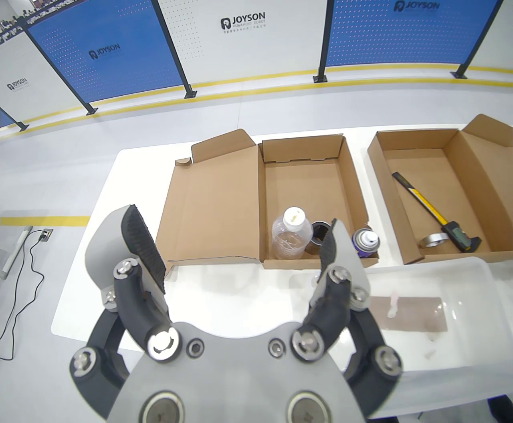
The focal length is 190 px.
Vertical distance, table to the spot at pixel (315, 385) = 36.5 centimeters
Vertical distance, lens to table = 43.6 centimeters
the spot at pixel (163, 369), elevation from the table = 37.1 centimeters
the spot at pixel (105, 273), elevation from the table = 35.8 centimeters
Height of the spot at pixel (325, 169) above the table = 0.0 centimeters
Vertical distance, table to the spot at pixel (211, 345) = 36.7 centimeters
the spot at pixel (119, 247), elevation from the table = 36.2 centimeters
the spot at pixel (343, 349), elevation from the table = 0.0 centimeters
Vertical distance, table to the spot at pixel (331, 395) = 36.6 centimeters
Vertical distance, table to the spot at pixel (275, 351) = 36.2 centimeters
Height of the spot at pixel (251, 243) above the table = 6.3 centimeters
